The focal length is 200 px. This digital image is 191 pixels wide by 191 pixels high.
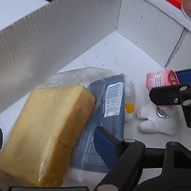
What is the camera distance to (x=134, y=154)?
0.092 meters

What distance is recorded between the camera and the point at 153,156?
9.7 cm

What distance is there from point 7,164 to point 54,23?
0.495 feet

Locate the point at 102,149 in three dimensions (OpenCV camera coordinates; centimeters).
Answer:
(0.5, 3.5, 13.0)

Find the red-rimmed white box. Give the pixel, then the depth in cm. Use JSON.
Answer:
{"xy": [23, 53], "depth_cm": 19.3}

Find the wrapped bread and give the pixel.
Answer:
(48, 133)

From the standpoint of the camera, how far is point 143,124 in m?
0.229

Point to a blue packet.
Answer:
[104, 118]

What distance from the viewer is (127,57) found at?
0.293 meters

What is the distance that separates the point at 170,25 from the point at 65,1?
5.27 inches

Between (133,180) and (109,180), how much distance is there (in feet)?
0.043

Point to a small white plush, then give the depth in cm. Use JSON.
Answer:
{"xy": [157, 125], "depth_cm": 22.6}

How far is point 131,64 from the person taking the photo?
287 millimetres

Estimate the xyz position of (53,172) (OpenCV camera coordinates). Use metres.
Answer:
(-0.033, 0.065, 0.160)

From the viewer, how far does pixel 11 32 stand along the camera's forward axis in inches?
6.46

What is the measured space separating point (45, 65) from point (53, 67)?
0.75 inches

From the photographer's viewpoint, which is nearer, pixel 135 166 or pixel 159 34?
pixel 135 166

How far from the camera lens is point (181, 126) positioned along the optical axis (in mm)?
246

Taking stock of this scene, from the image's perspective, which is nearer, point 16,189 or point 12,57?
point 16,189

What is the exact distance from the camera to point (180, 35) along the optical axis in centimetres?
23.2

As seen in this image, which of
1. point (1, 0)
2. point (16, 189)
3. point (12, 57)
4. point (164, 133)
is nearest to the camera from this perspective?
point (16, 189)
